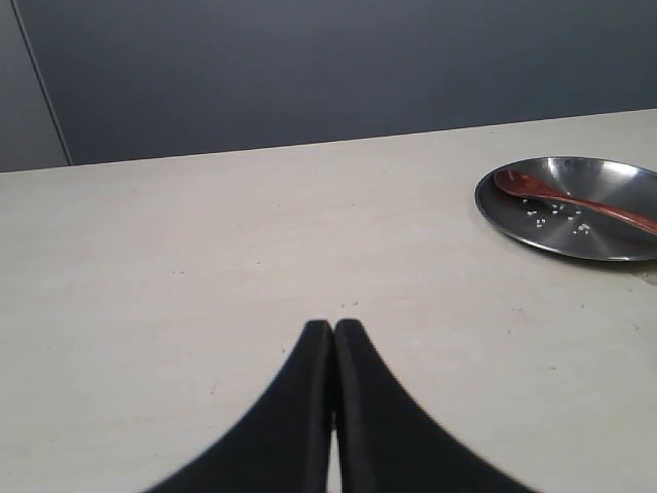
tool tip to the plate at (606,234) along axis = 0.335 meters.
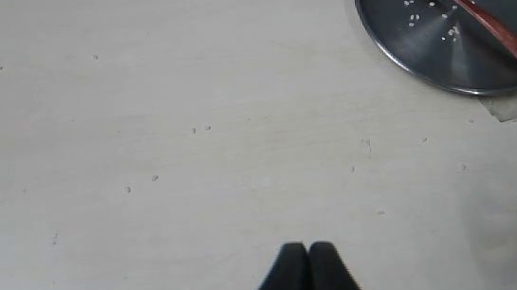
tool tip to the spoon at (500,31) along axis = 0.327 meters.
